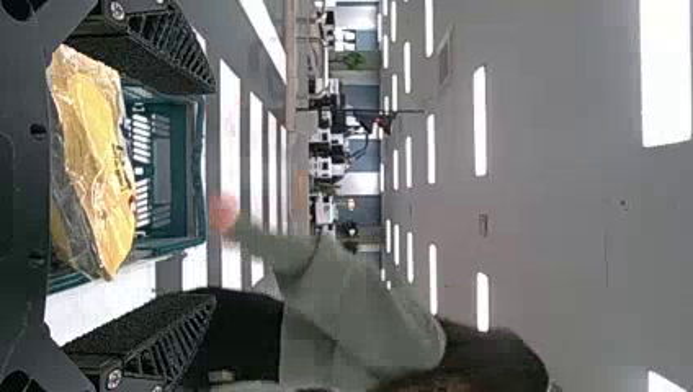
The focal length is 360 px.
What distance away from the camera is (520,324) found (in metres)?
3.279

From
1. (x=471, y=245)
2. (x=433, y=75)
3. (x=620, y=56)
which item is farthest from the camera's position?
(x=433, y=75)

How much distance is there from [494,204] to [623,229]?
185.4 cm

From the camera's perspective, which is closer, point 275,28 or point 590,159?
point 590,159

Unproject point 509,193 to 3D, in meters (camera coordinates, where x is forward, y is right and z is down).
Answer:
(3.530, 1.622, -0.008)

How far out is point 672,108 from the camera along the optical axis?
5.632 feet

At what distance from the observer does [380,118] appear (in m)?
6.557

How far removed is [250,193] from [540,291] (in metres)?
3.061

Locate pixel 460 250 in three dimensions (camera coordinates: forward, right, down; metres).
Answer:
(5.020, 1.607, 0.801)

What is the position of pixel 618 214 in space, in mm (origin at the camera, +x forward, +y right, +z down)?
(2073, 1605, 121)

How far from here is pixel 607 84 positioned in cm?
215.6

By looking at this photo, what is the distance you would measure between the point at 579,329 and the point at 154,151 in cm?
290.1

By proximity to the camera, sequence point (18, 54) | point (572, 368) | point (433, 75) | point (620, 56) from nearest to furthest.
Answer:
point (18, 54)
point (620, 56)
point (572, 368)
point (433, 75)

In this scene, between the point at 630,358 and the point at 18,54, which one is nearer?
the point at 18,54

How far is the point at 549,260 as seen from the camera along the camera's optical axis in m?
2.801

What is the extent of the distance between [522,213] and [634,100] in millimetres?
1483

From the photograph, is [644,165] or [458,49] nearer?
[644,165]

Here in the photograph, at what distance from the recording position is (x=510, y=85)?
3470 mm

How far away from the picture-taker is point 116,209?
0.714ft

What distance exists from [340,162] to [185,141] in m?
9.955

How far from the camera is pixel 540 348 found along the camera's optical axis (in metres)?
2.946

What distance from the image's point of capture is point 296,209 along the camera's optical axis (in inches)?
279.13

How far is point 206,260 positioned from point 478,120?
3.364 metres
